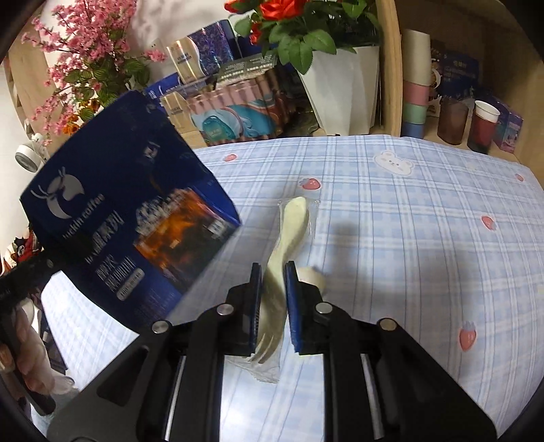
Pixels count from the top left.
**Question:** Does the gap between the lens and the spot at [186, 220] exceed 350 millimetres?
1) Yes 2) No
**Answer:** 2

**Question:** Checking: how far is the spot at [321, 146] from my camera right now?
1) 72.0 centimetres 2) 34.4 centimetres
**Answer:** 2

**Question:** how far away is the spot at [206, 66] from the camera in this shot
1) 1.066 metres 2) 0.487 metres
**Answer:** 2

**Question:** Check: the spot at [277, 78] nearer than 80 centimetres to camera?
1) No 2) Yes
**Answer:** 2

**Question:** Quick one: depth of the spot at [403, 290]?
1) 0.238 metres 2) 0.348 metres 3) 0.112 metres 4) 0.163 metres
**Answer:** 4

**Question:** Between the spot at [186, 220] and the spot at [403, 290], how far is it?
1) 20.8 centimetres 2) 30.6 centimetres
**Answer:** 1

